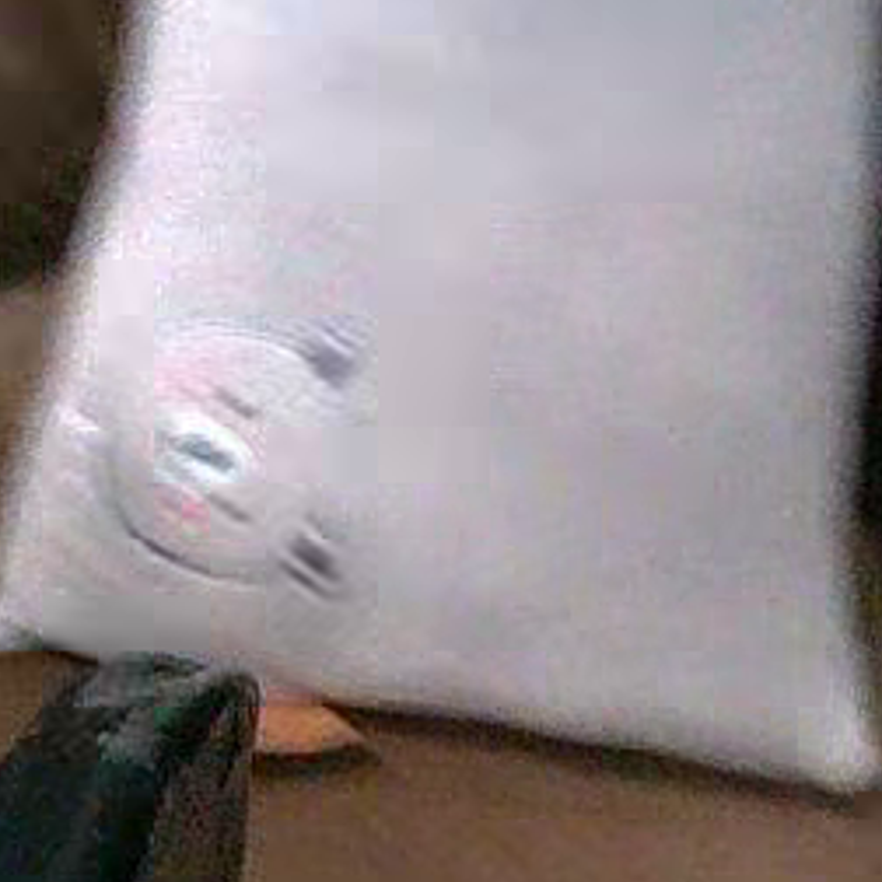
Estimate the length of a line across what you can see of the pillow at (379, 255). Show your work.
Actual size ≈ 23.4 cm
Edge pixels: (80, 246), (874, 272)
Size in pixels = √((874 − 80)² + (272 − 246)²) = 794 px
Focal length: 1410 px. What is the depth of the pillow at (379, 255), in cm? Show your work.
Distance from the camera = focal length × actual size / size in pixels = 1410 × 23.4 / 794 = 41.6 cm
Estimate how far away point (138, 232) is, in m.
0.415
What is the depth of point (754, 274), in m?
0.388
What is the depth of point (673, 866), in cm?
42.4
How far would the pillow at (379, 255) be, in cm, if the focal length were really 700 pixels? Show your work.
Distance from the camera = focal length × actual size / size in pixels = 700 × 23.4 / 794 = 20.6 cm
